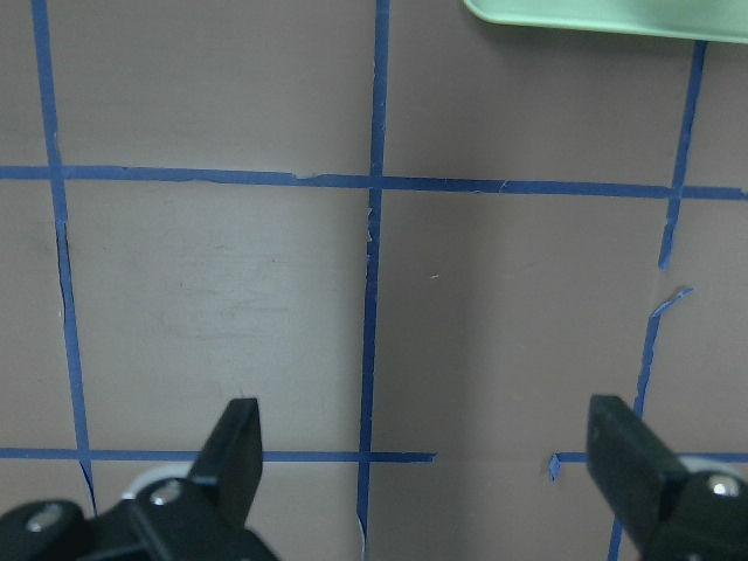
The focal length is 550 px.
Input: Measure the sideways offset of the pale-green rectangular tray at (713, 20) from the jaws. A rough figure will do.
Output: right 23 centimetres
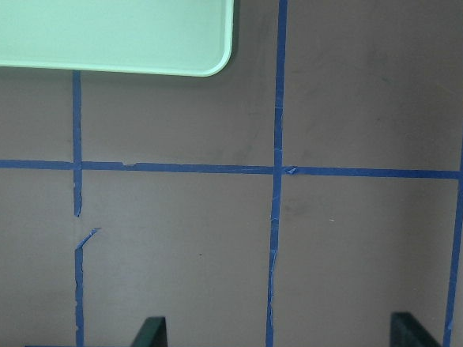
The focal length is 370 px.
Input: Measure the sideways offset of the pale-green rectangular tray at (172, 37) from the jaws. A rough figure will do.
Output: left 10 centimetres
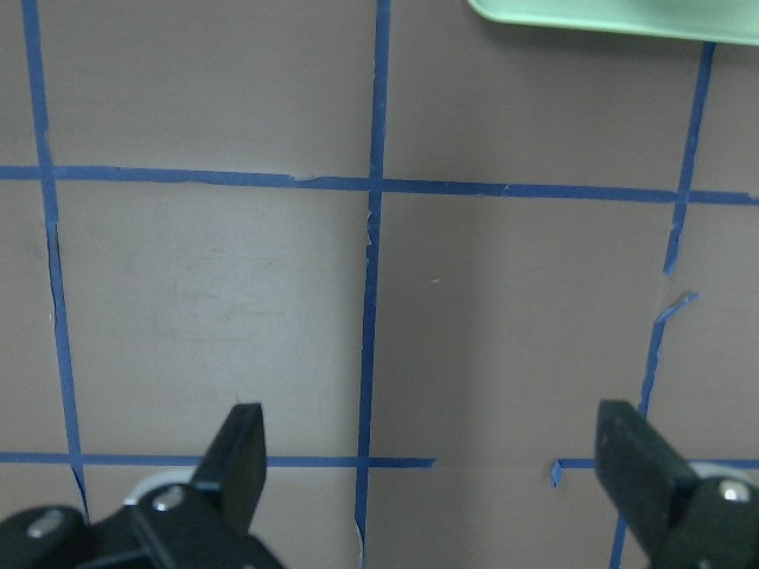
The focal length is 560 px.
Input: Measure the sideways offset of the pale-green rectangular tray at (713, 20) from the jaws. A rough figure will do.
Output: right 22 centimetres
